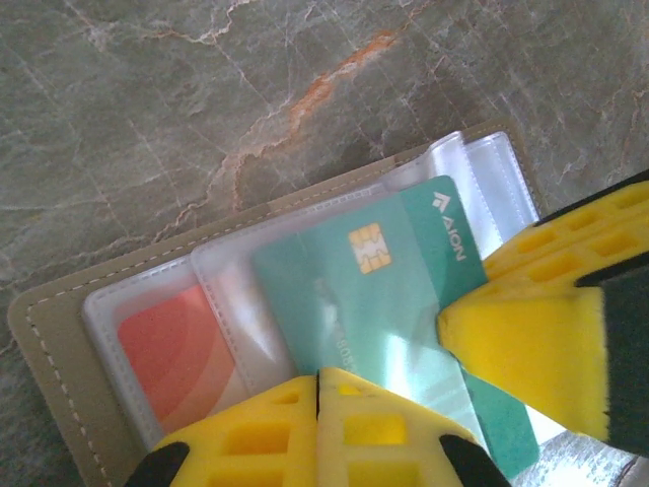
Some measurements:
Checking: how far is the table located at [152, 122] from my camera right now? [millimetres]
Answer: Approx. 94 millimetres.
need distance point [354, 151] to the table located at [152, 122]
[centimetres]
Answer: Approx. 5.6 centimetres.
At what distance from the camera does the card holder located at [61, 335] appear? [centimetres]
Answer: Approx. 8.1 centimetres.
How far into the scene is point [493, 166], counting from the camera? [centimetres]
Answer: Approx. 14.1 centimetres.
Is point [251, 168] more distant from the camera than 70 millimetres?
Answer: Yes.
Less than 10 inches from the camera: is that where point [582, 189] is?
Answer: Yes.
